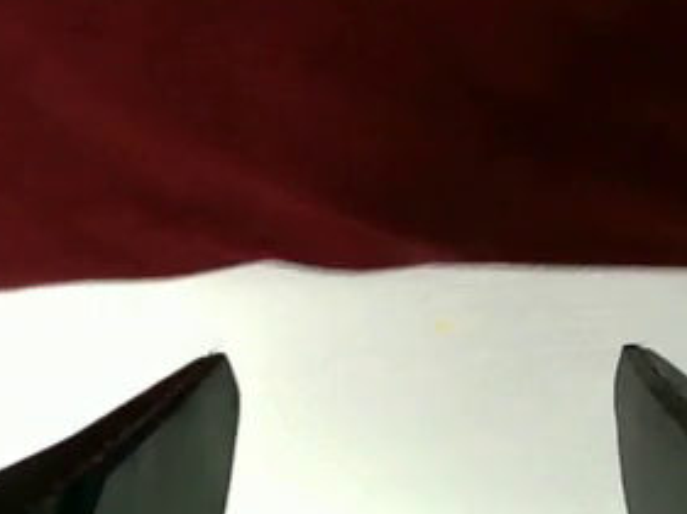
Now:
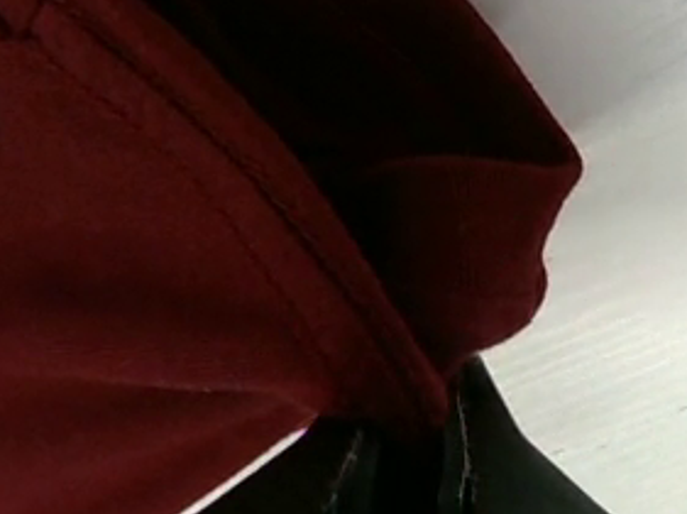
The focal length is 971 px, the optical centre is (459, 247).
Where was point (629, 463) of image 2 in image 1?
out of view
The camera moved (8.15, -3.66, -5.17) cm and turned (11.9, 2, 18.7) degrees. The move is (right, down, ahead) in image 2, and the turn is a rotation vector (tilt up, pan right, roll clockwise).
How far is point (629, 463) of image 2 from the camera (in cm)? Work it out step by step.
Same point in image 1: out of view, so can't triangulate
Estimated depth ≈ 21.0 cm
